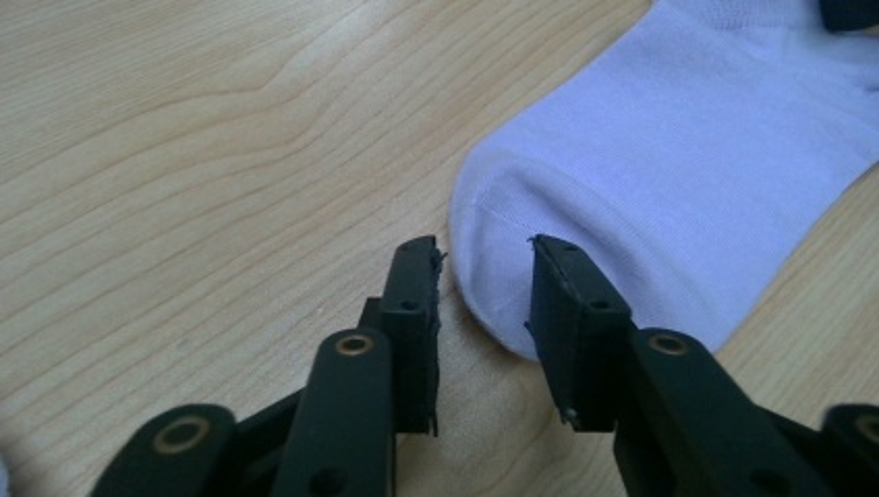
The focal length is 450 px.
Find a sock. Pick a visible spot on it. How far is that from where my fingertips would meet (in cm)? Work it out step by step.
Where the fingertips would meet: at (478, 278), depth: about 11.4 cm
Sock: at (678, 162), depth: about 13.3 cm
Ahead = object depth - fingertip depth = 13.3 - 11.4 = 1.9 cm
Right of the fingertips: about 6.1 cm
Down from the fingertips: about -3.3 cm
Total distance = sqrt(ahead^2 + right^2 + down^2) = sqrt(1.9^2 + 6.1^2 + (-3.3)^2) = 7.2 cm
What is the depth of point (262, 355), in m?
0.105
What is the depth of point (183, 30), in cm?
15.1
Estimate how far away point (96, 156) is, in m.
0.127
